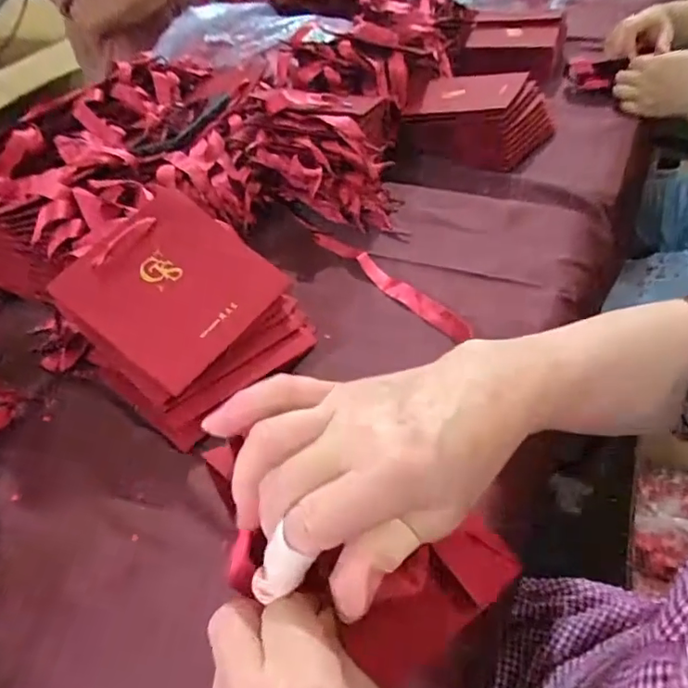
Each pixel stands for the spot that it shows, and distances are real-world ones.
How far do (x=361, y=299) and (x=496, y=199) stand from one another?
8.84 inches

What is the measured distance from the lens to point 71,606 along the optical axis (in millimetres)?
368

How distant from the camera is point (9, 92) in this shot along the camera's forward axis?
1.465m

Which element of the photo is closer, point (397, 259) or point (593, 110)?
point (397, 259)

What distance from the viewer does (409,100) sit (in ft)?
2.655

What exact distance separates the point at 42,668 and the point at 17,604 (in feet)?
0.164

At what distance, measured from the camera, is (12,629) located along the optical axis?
36.0 cm

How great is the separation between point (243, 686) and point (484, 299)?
421 mm

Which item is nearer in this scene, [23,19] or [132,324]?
[132,324]

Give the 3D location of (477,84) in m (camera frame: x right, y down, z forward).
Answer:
(0.182, -0.354, 0.751)

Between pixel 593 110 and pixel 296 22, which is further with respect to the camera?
pixel 296 22

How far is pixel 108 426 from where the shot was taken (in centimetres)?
47.2

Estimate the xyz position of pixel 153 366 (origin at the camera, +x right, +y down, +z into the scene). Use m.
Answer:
(-0.150, 0.018, 0.434)

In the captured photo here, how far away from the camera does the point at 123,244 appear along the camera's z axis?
464 mm

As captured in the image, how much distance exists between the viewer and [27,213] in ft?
1.743

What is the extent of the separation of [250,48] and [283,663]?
0.931 m

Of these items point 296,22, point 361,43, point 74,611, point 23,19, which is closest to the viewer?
point 74,611

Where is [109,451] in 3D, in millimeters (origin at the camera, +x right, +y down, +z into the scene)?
(-194, 89, 455)

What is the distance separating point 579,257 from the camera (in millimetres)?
576

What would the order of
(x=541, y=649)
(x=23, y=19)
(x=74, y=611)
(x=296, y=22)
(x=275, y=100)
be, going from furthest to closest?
1. (x=23, y=19)
2. (x=296, y=22)
3. (x=275, y=100)
4. (x=541, y=649)
5. (x=74, y=611)

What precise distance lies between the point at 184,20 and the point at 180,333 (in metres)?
0.719

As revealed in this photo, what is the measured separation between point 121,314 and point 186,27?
2.294ft

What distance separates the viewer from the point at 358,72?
0.749m
